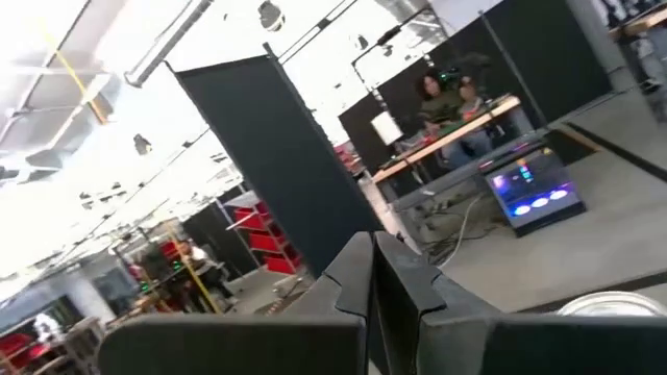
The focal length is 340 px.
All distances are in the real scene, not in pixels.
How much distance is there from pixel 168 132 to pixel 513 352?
184.53 inches

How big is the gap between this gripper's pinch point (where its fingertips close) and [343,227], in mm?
1485

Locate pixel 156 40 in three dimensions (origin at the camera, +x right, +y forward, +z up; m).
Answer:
(-1.575, 2.904, 1.298)

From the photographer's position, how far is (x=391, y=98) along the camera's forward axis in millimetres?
3848

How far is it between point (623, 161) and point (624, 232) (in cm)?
113.7

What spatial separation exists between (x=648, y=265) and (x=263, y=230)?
3208mm

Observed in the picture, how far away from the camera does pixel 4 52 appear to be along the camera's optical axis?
2.342 meters

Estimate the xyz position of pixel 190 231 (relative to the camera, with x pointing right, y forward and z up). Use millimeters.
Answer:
(-2106, 4790, -599)

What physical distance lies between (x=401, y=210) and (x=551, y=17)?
121.74 inches

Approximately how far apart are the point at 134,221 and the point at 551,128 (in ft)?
18.188

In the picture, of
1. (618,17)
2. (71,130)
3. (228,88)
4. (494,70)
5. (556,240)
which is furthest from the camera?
(494,70)

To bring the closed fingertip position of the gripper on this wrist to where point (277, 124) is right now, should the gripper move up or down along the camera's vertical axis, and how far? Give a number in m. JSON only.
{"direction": "up", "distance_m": 0.308}

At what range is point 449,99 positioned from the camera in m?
3.239

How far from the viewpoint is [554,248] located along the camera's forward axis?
6.939 feet

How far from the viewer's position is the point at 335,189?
163.3 centimetres

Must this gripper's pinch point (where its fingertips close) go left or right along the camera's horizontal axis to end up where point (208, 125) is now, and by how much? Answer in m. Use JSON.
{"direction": "left", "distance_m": 0.498}

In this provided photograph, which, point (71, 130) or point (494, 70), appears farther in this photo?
point (494, 70)

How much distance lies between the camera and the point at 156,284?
4236 mm

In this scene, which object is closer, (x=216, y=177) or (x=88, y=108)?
(x=88, y=108)

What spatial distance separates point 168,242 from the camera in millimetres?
4333

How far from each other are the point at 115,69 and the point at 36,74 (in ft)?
1.873

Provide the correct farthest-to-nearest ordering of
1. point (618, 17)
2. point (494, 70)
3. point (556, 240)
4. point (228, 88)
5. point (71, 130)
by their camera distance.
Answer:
point (494, 70)
point (71, 130)
point (618, 17)
point (556, 240)
point (228, 88)

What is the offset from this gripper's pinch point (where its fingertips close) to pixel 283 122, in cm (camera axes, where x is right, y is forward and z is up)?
(-25.6, 142.3, 32.3)

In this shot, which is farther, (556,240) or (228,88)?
(556,240)

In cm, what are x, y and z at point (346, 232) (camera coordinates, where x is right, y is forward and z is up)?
(3.8, 158.6, -20.2)

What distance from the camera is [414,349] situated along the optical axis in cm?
6.4

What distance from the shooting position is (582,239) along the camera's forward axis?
6.746ft
